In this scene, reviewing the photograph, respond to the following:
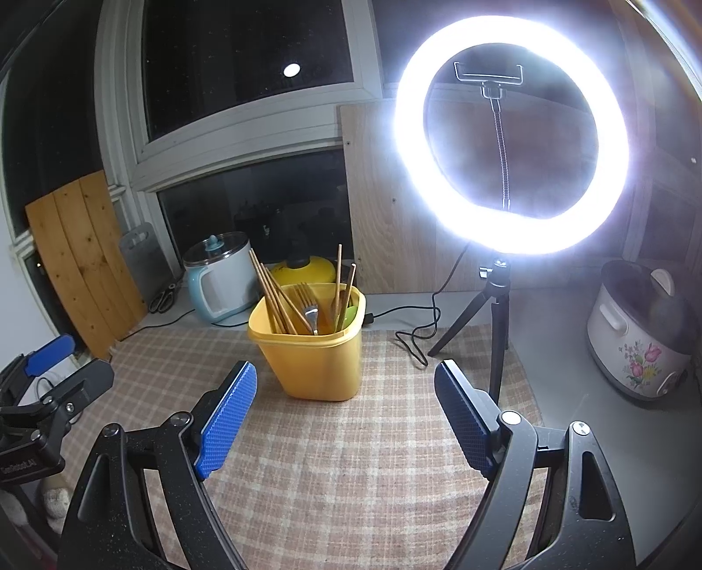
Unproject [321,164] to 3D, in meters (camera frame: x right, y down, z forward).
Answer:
(-0.058, -0.294, 0.576)

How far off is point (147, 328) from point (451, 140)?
0.843m

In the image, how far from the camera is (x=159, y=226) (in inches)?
26.55

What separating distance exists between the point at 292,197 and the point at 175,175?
0.328 meters

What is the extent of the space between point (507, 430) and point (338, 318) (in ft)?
1.040

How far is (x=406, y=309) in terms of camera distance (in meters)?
0.542

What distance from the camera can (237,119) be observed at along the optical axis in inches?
18.66

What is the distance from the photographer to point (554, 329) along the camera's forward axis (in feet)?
1.365

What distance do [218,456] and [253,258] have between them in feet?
1.040

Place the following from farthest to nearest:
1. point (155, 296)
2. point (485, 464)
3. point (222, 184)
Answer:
1. point (155, 296)
2. point (222, 184)
3. point (485, 464)

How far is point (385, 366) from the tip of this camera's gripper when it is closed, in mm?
309

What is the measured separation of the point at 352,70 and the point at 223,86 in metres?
0.309

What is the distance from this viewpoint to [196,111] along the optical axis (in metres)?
0.482

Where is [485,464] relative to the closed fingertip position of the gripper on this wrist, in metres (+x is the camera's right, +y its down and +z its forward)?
(0.040, 0.015, -0.069)

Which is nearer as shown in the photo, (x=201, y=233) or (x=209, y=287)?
(x=209, y=287)

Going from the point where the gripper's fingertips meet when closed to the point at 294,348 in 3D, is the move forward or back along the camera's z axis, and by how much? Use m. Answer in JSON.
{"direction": "forward", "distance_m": 0.174}

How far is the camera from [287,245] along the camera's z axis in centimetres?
70.9

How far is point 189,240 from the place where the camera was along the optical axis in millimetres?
732

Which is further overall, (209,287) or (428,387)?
(209,287)

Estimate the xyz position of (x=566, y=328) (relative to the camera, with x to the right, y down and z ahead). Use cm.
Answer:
(44.8, 7.5, 41.1)

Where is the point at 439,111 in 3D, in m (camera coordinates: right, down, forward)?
(0.178, -0.345, 0.411)

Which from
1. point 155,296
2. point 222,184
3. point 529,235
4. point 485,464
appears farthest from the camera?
point 155,296

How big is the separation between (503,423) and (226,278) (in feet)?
1.855

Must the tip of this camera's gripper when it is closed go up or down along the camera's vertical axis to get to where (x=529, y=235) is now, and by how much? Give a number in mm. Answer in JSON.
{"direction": "up", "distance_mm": 93}

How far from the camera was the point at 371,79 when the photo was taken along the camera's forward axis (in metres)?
0.416

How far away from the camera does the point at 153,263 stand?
2.204ft

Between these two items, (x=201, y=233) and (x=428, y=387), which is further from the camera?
(x=201, y=233)
